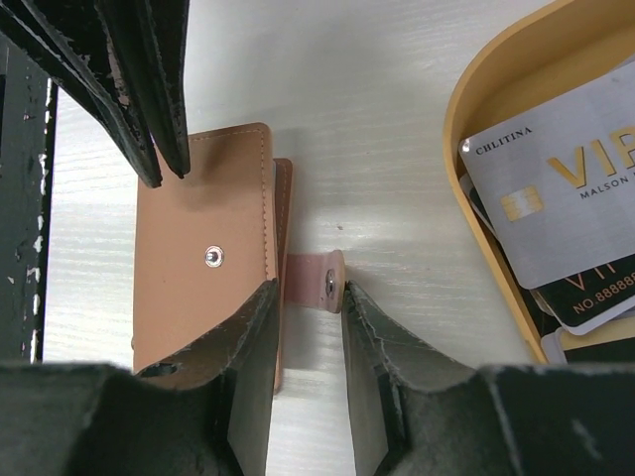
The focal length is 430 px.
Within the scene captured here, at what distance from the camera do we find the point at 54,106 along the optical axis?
247 millimetres

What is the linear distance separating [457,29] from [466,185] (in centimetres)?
7.0

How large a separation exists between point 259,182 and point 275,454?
11.6cm

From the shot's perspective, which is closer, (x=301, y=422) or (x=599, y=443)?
(x=599, y=443)

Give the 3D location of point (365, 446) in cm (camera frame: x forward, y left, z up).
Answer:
(8.2, -0.9, -4.0)

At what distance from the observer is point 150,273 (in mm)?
186

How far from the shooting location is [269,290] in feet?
0.43

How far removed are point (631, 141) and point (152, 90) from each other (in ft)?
0.48

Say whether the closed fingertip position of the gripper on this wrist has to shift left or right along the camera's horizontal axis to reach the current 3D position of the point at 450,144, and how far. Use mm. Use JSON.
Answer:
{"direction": "right", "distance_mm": 42}

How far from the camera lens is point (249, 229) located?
169 millimetres

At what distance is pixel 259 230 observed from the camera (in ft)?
0.55

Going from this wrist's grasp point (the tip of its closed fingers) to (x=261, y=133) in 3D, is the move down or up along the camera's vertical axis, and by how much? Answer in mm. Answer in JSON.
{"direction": "up", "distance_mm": 59}

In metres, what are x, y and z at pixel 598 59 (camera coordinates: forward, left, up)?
(0.139, -0.092, 0.058)

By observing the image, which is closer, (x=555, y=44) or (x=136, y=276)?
(x=555, y=44)

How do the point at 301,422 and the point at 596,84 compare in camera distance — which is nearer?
the point at 596,84

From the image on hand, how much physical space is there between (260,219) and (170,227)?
44 millimetres

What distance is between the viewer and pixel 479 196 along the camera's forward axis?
144 millimetres

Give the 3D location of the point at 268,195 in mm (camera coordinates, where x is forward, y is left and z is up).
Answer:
(168, 19, 16)

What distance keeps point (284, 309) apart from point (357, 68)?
10.8 cm

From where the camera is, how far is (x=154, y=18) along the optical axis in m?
0.12

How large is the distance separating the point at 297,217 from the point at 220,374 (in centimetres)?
12.2

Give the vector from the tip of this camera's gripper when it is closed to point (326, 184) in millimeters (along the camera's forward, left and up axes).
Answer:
(35, -7, 40)

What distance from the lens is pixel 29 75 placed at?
255 mm

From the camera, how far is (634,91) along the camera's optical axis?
13.1 cm

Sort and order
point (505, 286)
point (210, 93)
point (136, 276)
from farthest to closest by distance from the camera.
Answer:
point (210, 93)
point (136, 276)
point (505, 286)

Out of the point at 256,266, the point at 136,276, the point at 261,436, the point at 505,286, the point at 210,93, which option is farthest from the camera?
the point at 210,93

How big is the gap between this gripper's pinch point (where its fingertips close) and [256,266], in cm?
2.8
